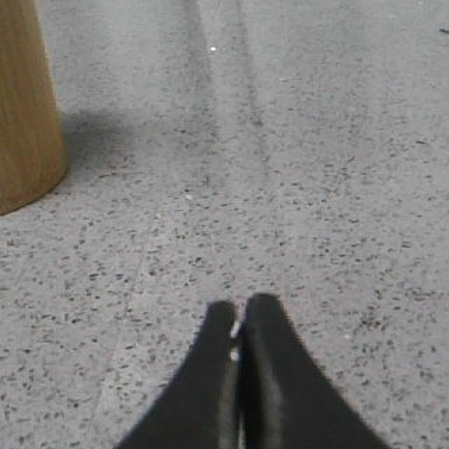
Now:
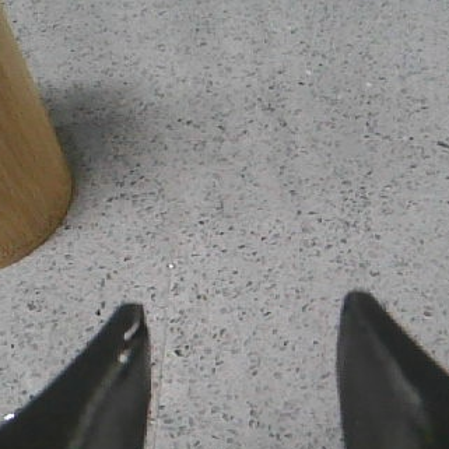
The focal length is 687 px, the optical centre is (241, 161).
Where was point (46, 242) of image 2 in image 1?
[35, 203]
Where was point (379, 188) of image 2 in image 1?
[360, 168]
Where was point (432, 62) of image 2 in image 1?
[411, 96]
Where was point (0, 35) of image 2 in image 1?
out of view
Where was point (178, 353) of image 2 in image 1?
[152, 273]
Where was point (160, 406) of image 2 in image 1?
[128, 310]
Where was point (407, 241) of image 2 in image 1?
[386, 200]
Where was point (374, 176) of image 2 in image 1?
[355, 162]
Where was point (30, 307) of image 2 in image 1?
[9, 244]
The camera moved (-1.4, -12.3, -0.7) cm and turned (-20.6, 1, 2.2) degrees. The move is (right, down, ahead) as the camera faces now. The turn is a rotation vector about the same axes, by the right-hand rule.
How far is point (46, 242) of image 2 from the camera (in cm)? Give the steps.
In image 1: (35, 203)
Lens distortion: small
With the camera's turn undone = (35, 203) rotated by (20.6, -1, -2.2) degrees = (10, -42)
Shift in y = -42 - 242 = -284 px
Pixels from centre = -42 - 161 = -203 px
Depth = (focal length × move down - pixels from centre × move ahead) / shift = (687 × (-12.3) - (-203) × (-0.7)) / (-284) = (-8450.1 - 142.1) / (-284) = -8592.2 / (-284) = 30.3 cm
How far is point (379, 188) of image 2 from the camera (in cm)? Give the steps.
In image 1: (360, 168)
Lens distortion: small
With the camera's turn undone = (360, 168) rotated by (20.6, -1, -2.2) degrees = (350, -94)
Shift in y = -94 - 188 = -282 px
Pixels from centre = -94 - 161 = -255 px
Depth = (focal length × move down - pixels from centre × move ahead) / shift = (687 × (-12.3) - (-255) × (-0.7)) / (-282) = (-8450.1 - 178.5) / (-282) = -8628.6 / (-282) = 30.6 cm
